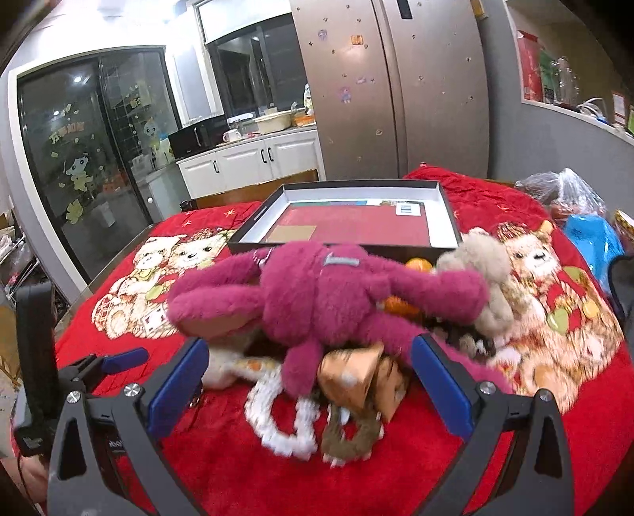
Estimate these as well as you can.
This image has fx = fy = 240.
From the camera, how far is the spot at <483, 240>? It's about 0.185m away.
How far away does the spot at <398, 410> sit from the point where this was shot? That's 0.159m.
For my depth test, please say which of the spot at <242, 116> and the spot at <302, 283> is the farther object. I'd go with the spot at <242, 116>.
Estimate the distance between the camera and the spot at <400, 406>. About 0.161m.
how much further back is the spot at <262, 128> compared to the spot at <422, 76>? 0.813m.
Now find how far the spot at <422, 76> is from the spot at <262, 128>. Looks like 1.205m.
